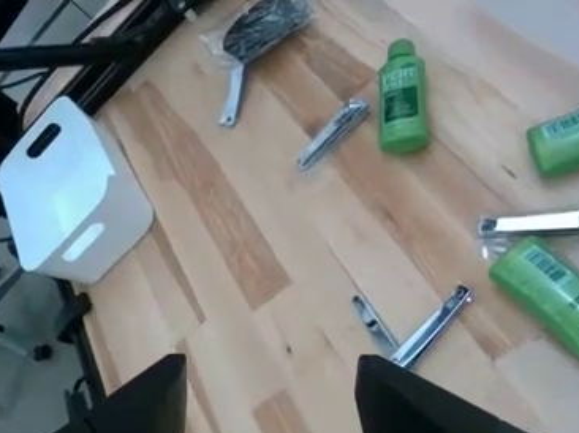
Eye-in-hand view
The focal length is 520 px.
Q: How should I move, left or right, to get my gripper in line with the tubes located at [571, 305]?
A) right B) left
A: A
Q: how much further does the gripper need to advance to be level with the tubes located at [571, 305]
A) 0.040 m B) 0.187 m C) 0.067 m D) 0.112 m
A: B
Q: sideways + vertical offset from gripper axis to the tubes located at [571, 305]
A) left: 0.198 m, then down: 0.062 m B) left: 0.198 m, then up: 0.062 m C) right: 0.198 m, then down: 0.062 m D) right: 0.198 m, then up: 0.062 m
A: C
